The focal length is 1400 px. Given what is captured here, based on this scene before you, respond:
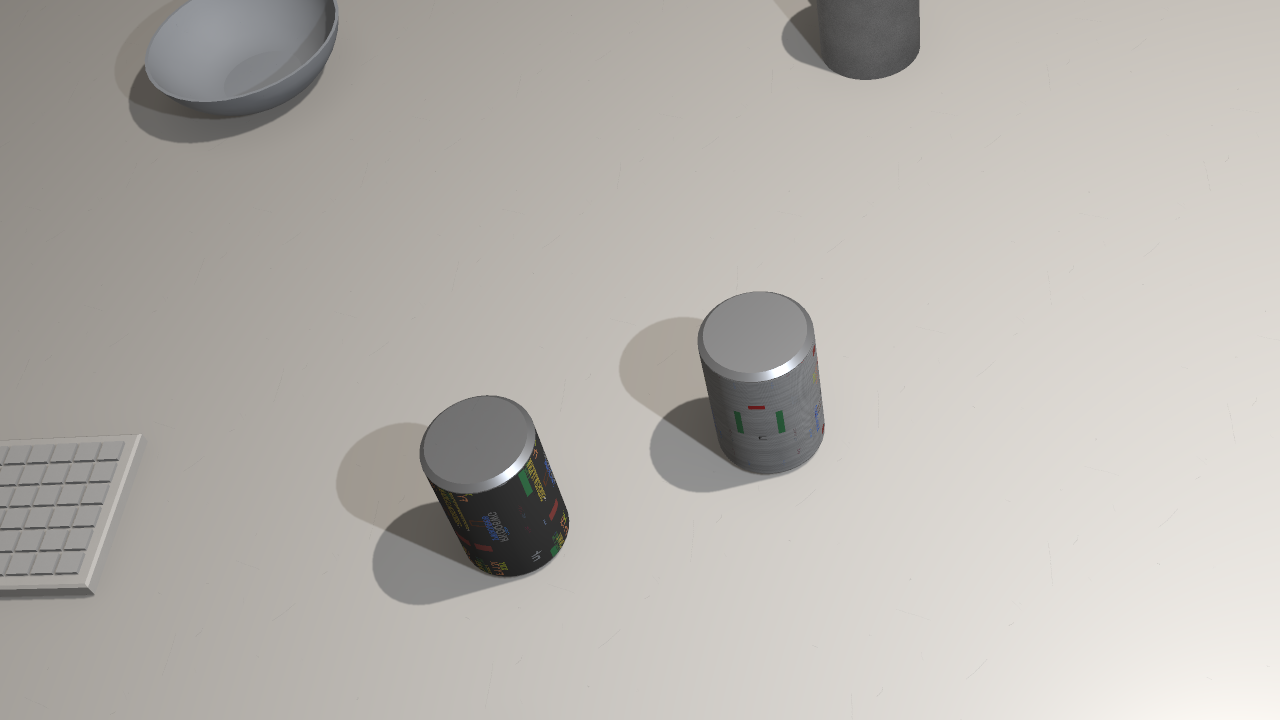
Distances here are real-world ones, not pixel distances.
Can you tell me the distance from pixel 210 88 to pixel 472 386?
47.6cm

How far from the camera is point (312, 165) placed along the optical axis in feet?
4.014

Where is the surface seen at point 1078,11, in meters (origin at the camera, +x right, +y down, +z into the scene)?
(0.370, -0.294, 1.180)

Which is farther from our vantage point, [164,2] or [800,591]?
[164,2]

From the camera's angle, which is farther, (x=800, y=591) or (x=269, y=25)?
(x=269, y=25)

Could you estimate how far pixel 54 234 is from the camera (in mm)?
1224

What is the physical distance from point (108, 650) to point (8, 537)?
12.7 centimetres

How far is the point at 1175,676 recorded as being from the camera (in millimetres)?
809

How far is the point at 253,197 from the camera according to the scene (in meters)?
1.210

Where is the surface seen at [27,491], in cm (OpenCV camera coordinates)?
(-44.8, 9.6, 102.3)

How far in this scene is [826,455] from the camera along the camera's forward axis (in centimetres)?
94.5

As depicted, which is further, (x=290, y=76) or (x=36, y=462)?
(x=290, y=76)

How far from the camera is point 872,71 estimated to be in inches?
45.81

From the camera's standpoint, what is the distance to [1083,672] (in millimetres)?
820

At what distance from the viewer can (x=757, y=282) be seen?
1.052 metres

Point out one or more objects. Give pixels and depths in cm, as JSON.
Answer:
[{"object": "can", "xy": [495, 485], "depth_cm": 84.4}]

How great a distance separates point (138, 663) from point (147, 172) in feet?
1.651

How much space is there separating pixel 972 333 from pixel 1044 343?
50 mm
